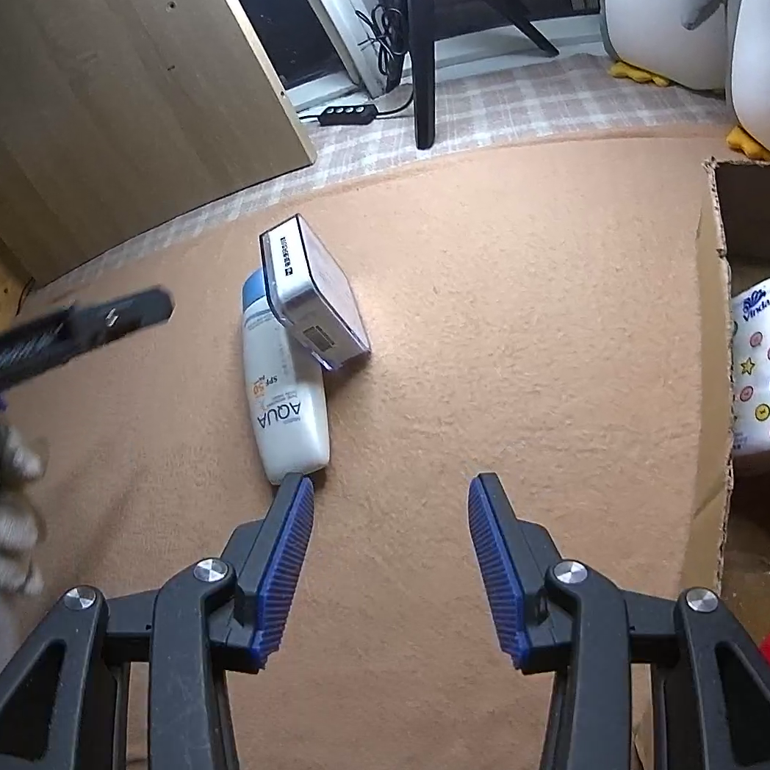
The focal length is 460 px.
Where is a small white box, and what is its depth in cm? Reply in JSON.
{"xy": [311, 294], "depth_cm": 21.6}
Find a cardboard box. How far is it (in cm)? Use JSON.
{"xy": [768, 218], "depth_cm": 16.5}
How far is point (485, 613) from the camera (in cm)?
17.8
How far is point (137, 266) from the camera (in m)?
0.44
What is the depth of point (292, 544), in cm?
9.1
